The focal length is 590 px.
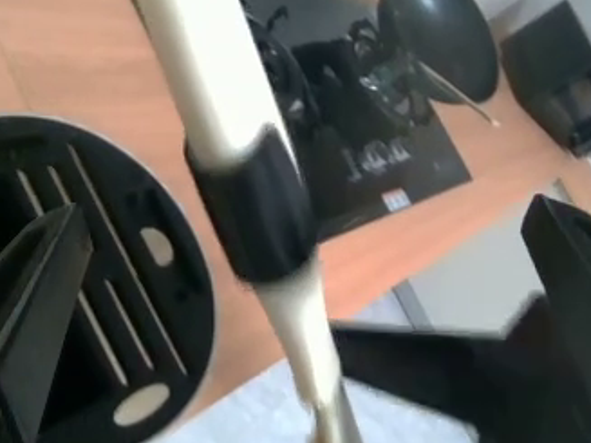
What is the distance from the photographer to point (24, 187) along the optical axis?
8.55 inches

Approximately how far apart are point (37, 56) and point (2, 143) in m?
0.362

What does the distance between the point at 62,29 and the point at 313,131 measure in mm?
298

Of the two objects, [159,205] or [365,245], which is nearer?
[159,205]

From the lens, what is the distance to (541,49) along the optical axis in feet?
5.362

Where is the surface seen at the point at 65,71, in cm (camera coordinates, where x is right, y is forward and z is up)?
(-22.0, 55.5, 14.4)

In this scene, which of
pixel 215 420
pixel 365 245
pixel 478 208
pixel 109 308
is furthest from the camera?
pixel 215 420

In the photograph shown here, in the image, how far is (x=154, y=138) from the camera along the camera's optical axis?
608mm

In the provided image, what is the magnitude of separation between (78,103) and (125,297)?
0.375 m

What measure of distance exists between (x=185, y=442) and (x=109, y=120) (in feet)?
3.628

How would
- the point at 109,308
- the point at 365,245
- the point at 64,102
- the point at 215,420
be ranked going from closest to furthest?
the point at 109,308 < the point at 64,102 < the point at 365,245 < the point at 215,420

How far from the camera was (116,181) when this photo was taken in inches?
9.88

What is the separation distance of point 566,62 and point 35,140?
1.631 meters

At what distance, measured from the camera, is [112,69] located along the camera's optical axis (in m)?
0.609

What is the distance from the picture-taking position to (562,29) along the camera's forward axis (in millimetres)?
1610

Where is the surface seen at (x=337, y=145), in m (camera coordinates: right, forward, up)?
(0.054, 0.755, 0.097)

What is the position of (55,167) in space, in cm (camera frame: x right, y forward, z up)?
(-9.6, 23.1, 2.2)

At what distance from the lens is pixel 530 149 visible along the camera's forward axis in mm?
1545

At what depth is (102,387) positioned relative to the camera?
0.669 feet

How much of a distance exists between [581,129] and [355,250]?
1.298 m

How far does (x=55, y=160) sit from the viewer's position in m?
0.232

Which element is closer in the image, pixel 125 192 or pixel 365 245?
pixel 125 192
